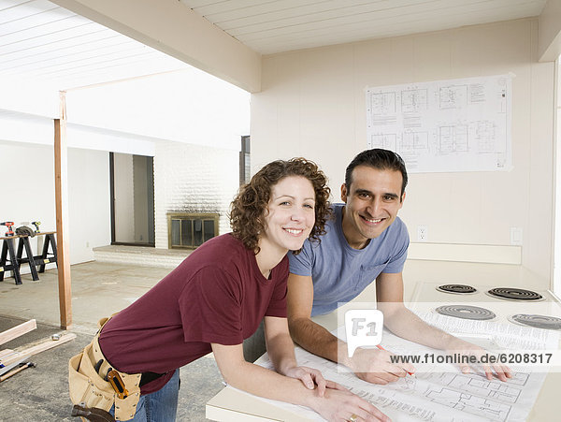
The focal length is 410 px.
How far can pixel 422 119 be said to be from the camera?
2.73m

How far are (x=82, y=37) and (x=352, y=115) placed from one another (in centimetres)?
196

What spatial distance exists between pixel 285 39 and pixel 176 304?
2.26 meters

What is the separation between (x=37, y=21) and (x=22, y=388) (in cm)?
272

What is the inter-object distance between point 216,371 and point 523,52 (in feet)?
10.8

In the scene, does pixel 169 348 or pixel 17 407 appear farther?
pixel 17 407

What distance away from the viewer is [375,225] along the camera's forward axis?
4.67 ft

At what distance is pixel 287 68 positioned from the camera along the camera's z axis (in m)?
3.11

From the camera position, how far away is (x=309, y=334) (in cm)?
123

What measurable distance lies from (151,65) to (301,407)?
3.32 m

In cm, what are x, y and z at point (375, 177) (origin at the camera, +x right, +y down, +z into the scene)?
(34, -12, 144)

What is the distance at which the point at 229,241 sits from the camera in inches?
45.4

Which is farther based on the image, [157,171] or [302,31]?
[157,171]

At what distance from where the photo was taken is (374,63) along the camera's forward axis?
2.84m

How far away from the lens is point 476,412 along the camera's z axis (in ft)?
2.81

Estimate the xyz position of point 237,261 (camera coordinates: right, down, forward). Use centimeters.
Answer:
(-12, 14, 110)

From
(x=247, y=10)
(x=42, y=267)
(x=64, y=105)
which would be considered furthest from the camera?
(x=42, y=267)

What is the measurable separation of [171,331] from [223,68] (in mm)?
2018

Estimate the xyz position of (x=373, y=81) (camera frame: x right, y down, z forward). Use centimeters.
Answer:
(65, -90, 285)

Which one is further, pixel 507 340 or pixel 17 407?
pixel 17 407

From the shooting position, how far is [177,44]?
2301 mm

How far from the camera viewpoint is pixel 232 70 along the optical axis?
2828 mm

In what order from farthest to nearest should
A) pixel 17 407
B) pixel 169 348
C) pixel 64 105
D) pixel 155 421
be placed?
pixel 64 105 > pixel 17 407 > pixel 155 421 > pixel 169 348
